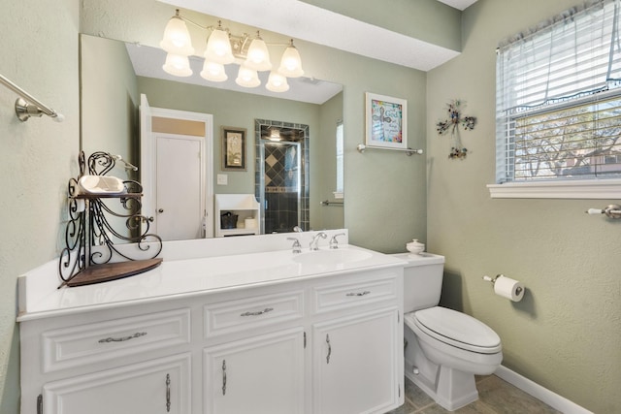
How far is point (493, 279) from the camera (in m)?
1.771
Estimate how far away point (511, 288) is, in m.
1.632
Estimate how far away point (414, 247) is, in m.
2.029
